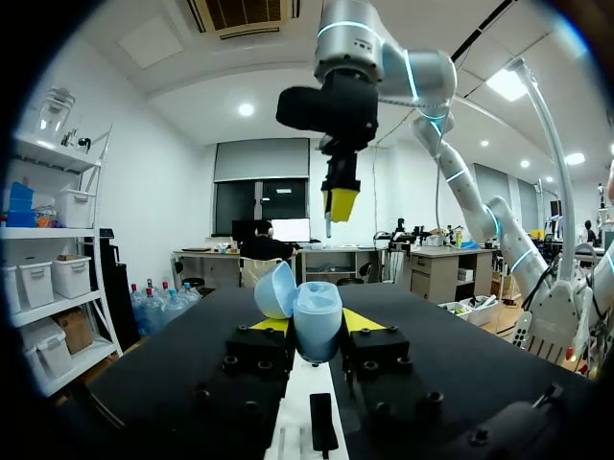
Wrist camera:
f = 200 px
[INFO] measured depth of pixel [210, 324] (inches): 15.0
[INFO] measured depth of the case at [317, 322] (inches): 3.8
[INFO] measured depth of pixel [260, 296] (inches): 4.1
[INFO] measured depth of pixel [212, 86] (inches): 57.8
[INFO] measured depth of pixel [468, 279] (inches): 65.2
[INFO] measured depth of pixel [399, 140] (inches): 110.1
